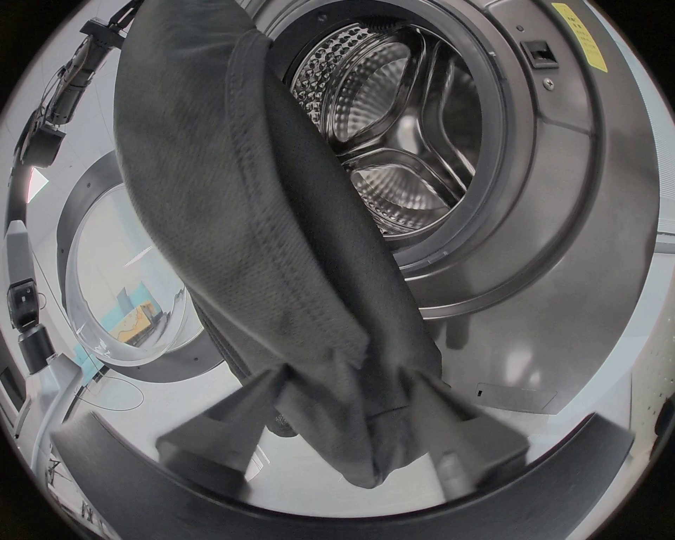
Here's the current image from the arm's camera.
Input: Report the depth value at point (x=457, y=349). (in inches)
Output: approx. 8.0 in
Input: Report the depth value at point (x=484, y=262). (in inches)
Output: approx. 5.3 in
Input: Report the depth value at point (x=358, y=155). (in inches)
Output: approx. 17.4 in
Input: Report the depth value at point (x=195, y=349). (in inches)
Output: approx. 10.6 in
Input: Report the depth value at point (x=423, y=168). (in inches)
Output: approx. 14.3 in
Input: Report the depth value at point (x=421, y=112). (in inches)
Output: approx. 11.2 in
